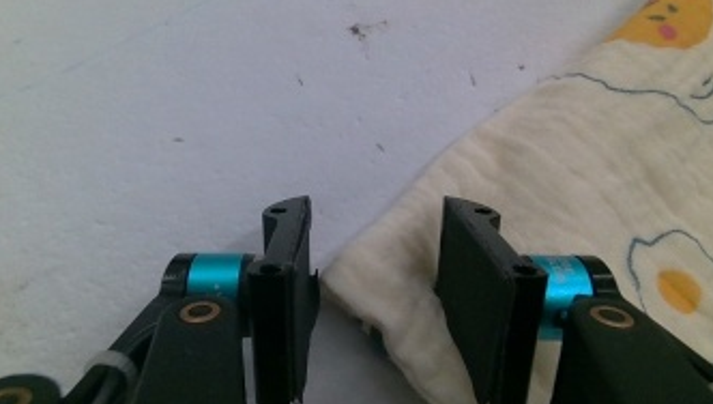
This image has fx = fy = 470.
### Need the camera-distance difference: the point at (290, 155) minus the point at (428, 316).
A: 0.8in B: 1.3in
B: 1.3in

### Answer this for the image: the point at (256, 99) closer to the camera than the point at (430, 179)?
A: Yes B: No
B: No

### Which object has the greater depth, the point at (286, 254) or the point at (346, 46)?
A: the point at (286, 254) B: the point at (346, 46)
B: the point at (346, 46)

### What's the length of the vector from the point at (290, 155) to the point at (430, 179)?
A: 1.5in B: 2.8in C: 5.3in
A: 1.5in

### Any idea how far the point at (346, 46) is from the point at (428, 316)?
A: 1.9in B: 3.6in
B: 3.6in

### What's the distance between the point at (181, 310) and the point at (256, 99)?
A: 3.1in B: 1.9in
A: 3.1in

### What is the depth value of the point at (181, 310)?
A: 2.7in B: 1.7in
A: 2.7in

